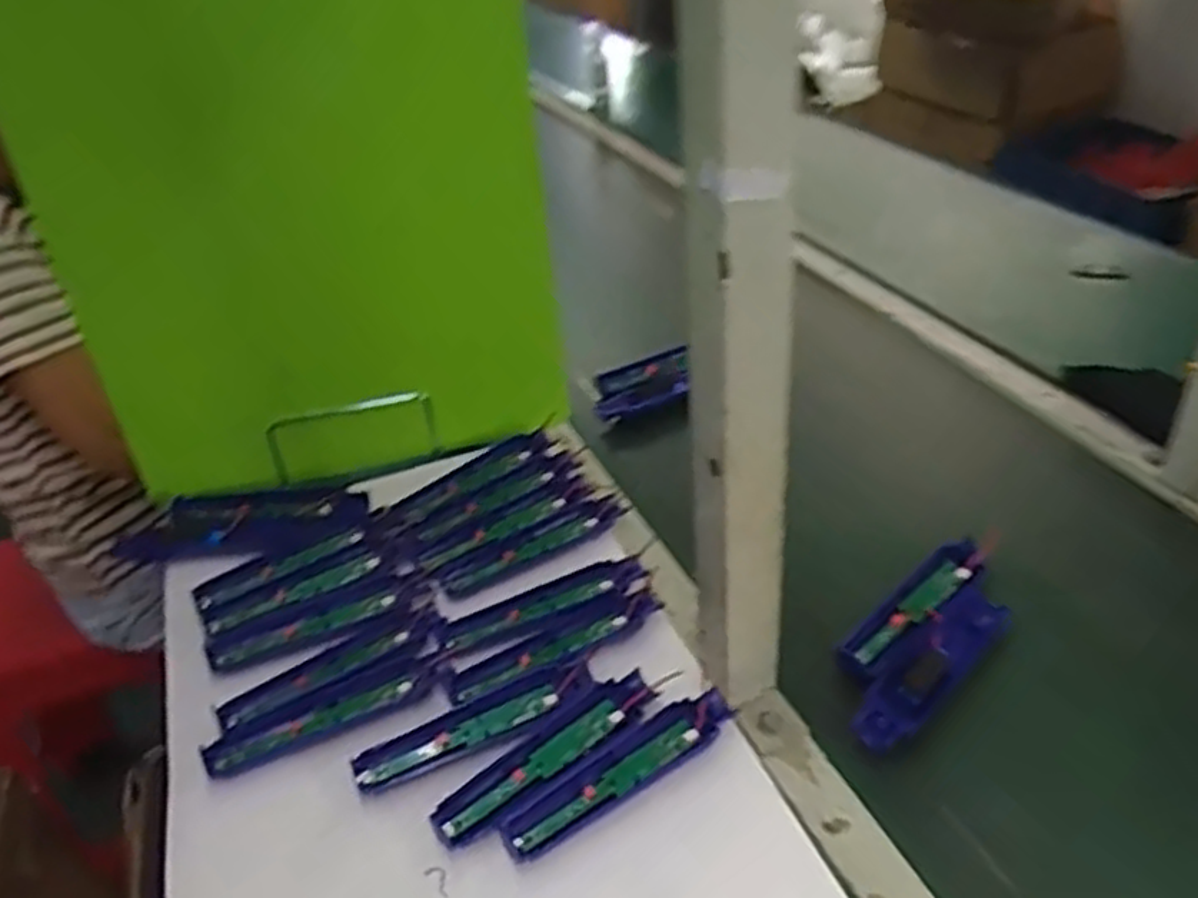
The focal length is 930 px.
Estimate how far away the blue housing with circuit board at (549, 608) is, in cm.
71.0
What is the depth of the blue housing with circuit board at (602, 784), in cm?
59.1
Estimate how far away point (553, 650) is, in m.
0.671
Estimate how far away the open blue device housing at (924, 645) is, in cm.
68.1
